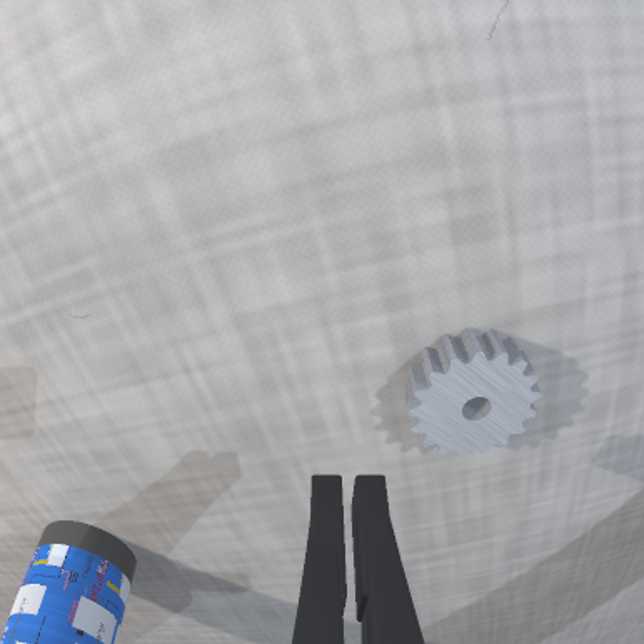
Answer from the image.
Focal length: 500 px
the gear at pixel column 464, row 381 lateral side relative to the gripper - Right.
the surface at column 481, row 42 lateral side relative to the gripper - Right.
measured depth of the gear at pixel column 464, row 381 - 149 millimetres.
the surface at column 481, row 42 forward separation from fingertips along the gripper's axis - 59 millimetres.
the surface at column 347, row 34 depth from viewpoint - 103 millimetres.
